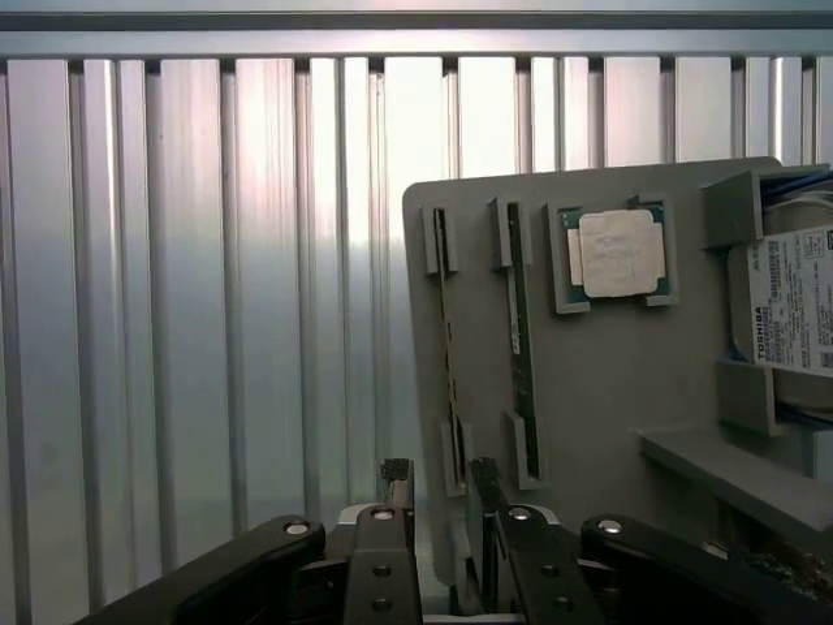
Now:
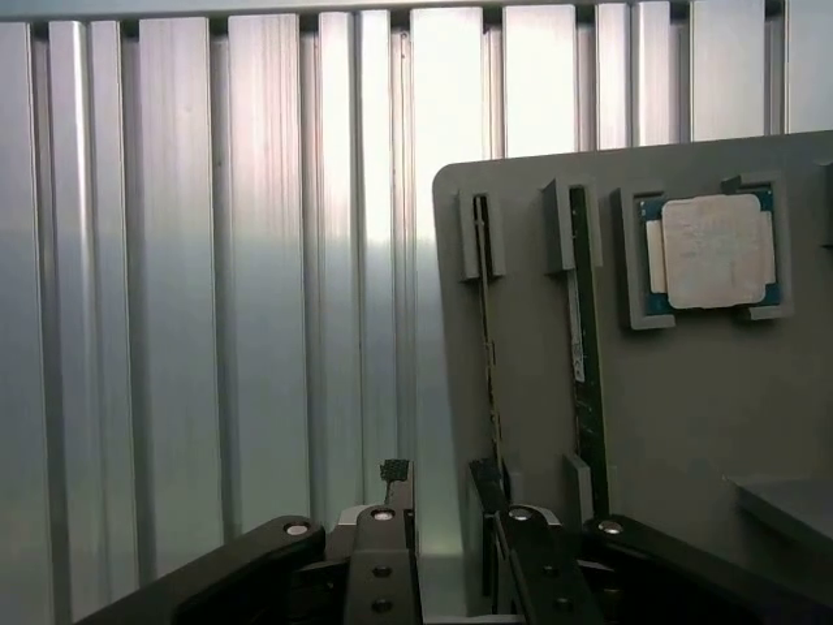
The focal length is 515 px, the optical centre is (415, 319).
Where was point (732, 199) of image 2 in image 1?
[632, 213]
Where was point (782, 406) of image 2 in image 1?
[673, 373]
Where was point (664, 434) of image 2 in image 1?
[583, 395]
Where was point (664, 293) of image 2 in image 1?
[581, 285]
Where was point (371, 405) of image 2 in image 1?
[353, 375]
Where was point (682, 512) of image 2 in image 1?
[597, 456]
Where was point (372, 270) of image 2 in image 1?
[354, 267]
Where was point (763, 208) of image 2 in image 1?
[655, 221]
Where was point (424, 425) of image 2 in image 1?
[396, 390]
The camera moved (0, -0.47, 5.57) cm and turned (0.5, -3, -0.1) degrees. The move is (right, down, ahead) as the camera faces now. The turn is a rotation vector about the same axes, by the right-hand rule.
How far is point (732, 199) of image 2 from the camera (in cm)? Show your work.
Same point in image 1: (632, 213)
Lens distortion: small
With the camera's turn undone = (632, 213) rotated by (-0.5, 3, 0.1) degrees = (664, 216)
Parallax in x = 664 - 732 = -68 px
Pixels from centre = 664 - 415 = 249 px
Depth = (focal length * move right - pixels from centre * move ahead) / parallax = (515 * 0 - 249 * 5.57) / (-68) = (0 - 1386.93) / (-68) = -1386.93 / (-68) = 20.4 cm
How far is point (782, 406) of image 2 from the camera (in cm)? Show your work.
Same point in image 1: (673, 373)
Lens distortion: small
With the camera's turn undone = (673, 373) rotated by (-0.5, 3, 0.1) degrees = (708, 380)
Parallax in x = 708 - 782 = -74 px
Pixels from centre = 708 - 415 = 293 px
Depth = (focal length * move right - pixels from centre * move ahead) / parallax = (515 * 0 - 293 * 5.57) / (-74) = (0 - 1632.01) / (-74) = -1632.01 / (-74) = 22.1 cm
